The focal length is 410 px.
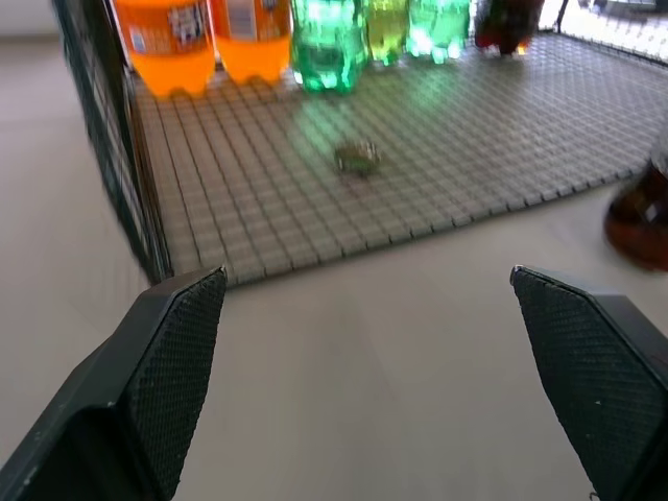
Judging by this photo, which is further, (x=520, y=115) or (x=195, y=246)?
(x=520, y=115)

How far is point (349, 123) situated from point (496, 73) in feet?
0.61

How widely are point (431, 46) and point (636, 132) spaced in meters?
0.19

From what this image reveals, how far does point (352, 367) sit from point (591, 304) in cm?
9.6

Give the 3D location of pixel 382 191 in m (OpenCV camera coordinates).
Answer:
(0.027, -0.034, 0.240)

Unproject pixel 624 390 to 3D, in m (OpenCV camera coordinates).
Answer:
(0.046, 0.022, 0.065)

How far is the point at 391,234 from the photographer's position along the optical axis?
211 mm

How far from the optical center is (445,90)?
0.35 meters

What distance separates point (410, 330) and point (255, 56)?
25.5 centimetres

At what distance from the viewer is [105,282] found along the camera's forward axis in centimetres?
18.0

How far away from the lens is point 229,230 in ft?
0.69

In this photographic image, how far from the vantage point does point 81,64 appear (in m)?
0.10

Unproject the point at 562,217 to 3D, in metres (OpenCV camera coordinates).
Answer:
(0.125, -0.018, 0.229)

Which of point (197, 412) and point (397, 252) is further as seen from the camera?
point (397, 252)

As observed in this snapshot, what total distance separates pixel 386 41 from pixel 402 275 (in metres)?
0.27

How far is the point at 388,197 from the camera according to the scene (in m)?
0.23

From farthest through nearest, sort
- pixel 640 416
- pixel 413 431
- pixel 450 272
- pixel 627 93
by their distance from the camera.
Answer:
pixel 627 93 → pixel 450 272 → pixel 413 431 → pixel 640 416

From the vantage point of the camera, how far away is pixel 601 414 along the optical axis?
70mm

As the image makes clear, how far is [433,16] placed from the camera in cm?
37.1

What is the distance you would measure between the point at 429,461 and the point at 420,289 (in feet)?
0.25

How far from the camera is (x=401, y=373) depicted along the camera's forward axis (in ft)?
0.50

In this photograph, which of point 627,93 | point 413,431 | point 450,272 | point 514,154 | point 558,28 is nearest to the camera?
point 413,431
